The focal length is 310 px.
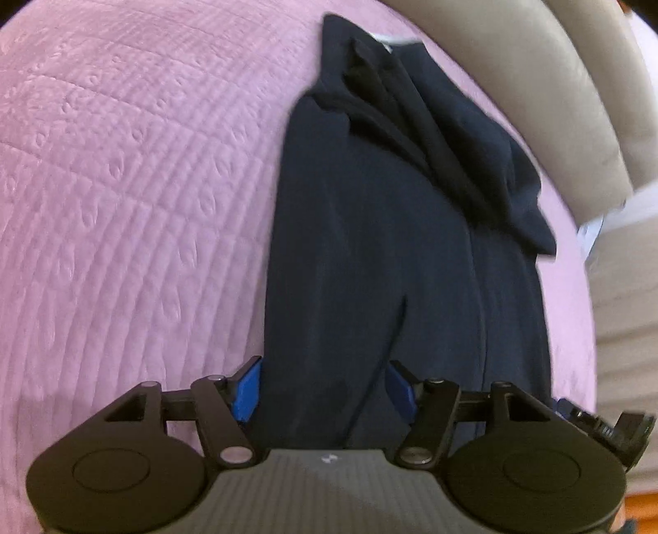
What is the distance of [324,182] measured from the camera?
22.4cm

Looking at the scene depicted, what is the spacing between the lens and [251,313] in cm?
17.5

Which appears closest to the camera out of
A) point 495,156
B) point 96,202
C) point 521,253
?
point 96,202

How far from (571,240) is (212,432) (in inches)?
44.27

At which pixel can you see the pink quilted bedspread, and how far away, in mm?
(123, 185), 145 mm

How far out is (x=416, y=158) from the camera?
0.29 m

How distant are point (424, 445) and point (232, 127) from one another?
0.22 meters

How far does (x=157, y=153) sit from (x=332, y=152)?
0.14 m

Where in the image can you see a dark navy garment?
(391, 230)

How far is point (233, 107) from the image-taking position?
0.20m

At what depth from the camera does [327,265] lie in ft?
0.68

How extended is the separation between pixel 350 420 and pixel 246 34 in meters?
0.36

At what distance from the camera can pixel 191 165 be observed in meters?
0.17

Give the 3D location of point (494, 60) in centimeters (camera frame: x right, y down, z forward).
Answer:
(41.5, -59.6, 55.5)

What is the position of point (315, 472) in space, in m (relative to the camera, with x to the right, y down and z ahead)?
(-0.004, 0.036, 0.054)

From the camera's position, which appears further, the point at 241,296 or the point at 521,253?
the point at 521,253

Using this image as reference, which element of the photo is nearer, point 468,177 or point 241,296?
point 241,296

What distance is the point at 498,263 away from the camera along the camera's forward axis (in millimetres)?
363

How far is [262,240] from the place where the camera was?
7.48 inches
